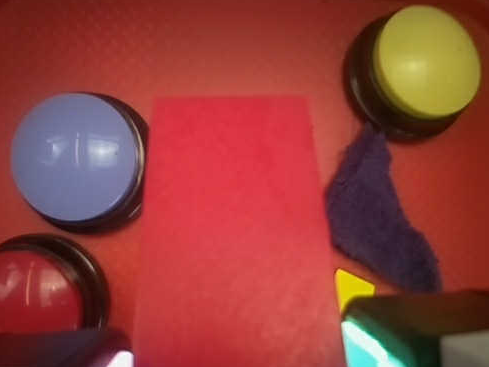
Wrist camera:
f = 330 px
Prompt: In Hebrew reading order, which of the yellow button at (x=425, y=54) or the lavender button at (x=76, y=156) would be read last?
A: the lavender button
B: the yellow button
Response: A: the lavender button

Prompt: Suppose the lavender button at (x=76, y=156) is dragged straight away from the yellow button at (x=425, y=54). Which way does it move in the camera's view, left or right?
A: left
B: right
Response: A: left

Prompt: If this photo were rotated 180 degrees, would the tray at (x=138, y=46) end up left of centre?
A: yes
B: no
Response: B: no

